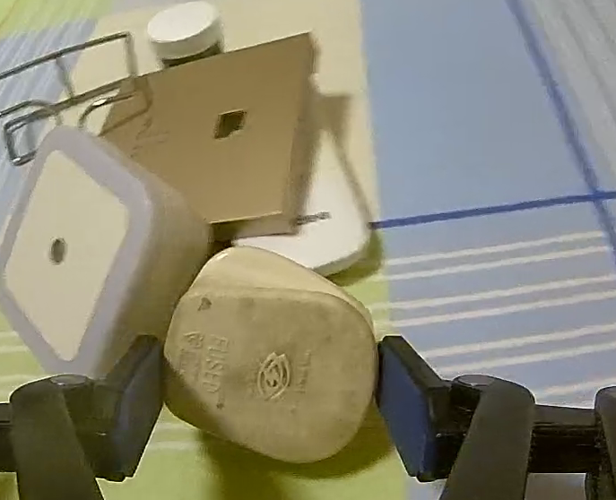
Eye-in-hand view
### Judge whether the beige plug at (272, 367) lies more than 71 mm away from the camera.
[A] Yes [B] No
A

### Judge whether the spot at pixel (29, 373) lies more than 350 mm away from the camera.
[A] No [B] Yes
A

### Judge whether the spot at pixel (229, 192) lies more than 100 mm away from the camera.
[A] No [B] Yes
B

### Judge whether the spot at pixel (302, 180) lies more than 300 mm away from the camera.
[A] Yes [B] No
B

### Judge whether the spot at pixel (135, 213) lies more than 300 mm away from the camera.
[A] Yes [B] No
B

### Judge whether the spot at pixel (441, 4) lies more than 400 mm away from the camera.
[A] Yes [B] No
B

